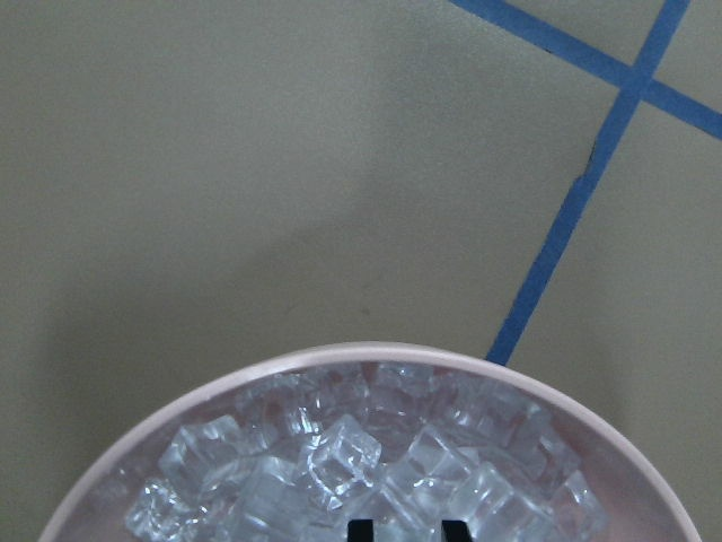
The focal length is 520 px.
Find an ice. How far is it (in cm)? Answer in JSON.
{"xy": [201, 460], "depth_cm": 18.2}
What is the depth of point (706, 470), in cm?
24.3
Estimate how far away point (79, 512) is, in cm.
14.1
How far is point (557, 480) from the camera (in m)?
0.181
